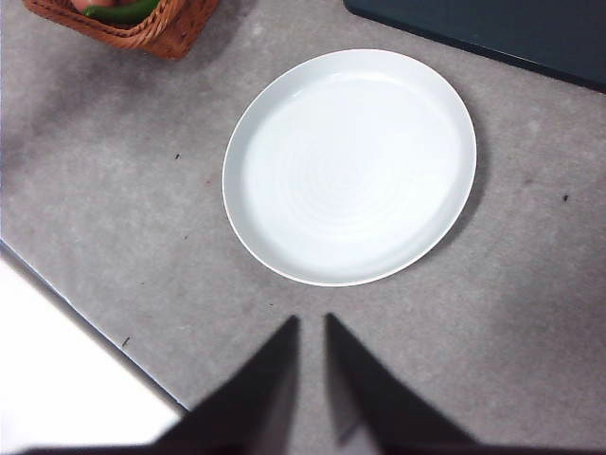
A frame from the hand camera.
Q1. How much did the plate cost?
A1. The photo can't show what the plate cost.

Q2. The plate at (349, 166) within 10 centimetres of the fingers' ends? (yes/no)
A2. No.

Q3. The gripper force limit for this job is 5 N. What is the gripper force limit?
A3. The gripper force limit is 5 N.

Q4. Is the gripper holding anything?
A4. No, the gripper doesn't appear to be holding or touching anything.

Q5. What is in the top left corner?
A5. A brown woven basket

